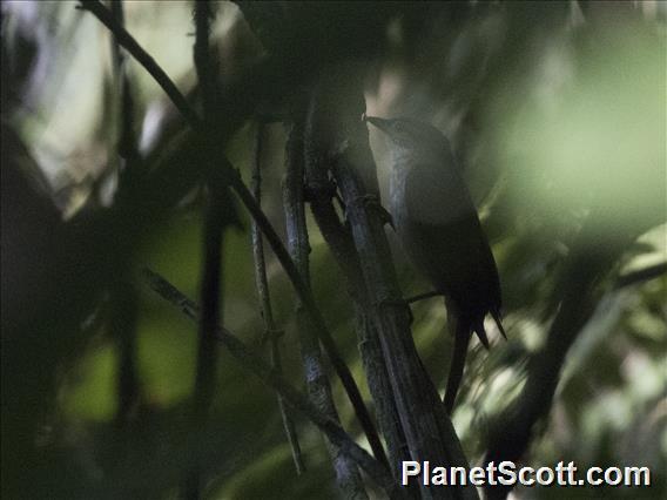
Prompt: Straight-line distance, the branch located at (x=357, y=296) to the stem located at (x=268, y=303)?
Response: approx. 6.3 cm

